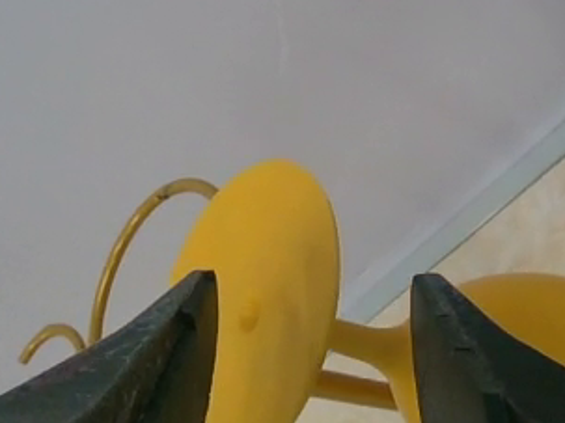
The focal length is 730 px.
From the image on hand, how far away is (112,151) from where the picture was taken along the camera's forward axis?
1.464 ft

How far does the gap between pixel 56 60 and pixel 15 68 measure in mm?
21

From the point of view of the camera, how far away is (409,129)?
50.2cm

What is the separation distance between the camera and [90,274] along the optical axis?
0.52 m

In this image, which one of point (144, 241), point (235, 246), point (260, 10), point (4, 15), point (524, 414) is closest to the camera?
point (524, 414)

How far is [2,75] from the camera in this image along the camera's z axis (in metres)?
0.39

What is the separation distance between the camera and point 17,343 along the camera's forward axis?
0.55 meters

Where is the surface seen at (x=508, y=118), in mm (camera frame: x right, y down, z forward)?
(164, -68, 519)

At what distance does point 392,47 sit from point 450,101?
0.232ft

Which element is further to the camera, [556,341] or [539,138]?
[539,138]

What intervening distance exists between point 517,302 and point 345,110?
283mm

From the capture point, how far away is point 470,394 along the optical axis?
9.1cm

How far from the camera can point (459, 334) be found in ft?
0.35

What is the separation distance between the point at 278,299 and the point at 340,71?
0.30 metres

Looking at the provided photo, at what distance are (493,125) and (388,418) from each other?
0.23m

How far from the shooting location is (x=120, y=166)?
0.46 metres

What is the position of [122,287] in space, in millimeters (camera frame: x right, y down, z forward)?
(-115, 55, 539)

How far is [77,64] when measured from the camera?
0.40 metres

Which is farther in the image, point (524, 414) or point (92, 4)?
point (92, 4)

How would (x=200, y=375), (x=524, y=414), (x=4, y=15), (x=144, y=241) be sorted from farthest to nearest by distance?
(x=144, y=241) > (x=4, y=15) > (x=200, y=375) > (x=524, y=414)

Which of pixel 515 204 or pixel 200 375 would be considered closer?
pixel 200 375

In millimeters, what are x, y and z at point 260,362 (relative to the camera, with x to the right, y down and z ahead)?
(-5, 34, 167)

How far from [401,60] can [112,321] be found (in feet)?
0.95
